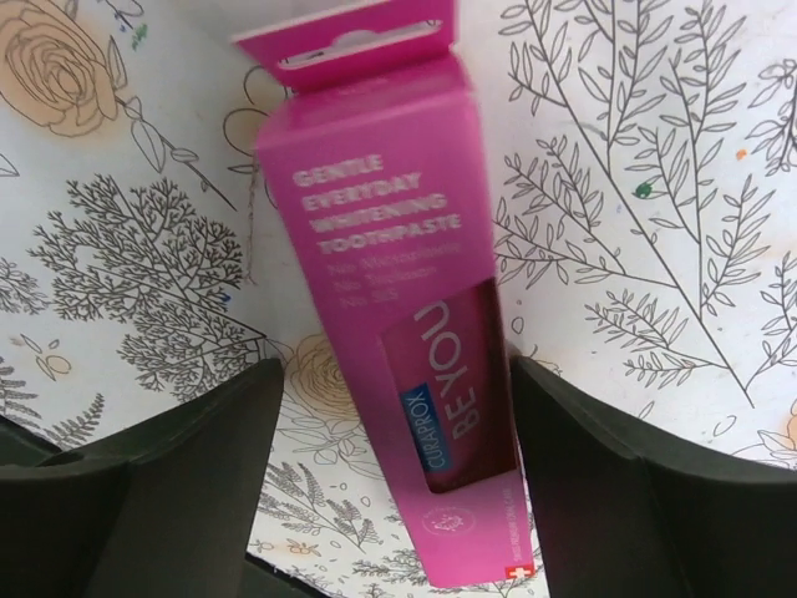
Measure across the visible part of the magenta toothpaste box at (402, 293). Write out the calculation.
Physical size ~ 3.5 cm
Edge pixels: (316, 311), (494, 274)
Size in the image = sqrt((494 - 316)**2 + (311 - 274)**2) = 182 px
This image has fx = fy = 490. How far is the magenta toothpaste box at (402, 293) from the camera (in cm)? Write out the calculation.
Distance from the camera = focal length * physical size / size in the image = 490 * 3.5 / 182 = 9.4 cm
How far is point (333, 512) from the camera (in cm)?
20.0
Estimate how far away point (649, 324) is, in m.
0.141
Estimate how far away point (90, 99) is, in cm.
10.4
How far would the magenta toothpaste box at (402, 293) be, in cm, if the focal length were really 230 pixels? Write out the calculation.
Distance from the camera = focal length * physical size / size in the image = 230 * 3.5 / 182 = 4.4 cm
